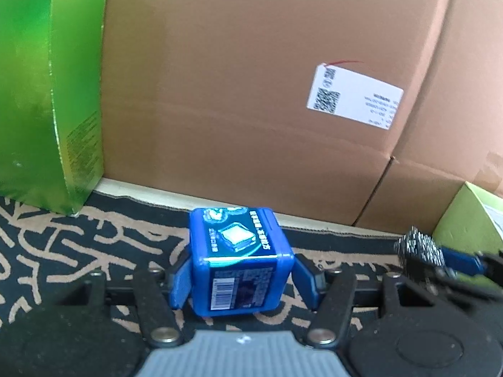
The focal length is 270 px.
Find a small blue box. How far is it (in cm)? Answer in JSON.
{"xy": [243, 256], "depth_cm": 12.3}
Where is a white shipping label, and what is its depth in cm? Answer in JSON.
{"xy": [340, 92], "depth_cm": 19.7}
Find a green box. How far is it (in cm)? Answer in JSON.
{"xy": [466, 228], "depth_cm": 21.7}
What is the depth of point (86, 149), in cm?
20.7
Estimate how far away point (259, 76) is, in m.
0.195
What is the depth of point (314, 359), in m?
0.053
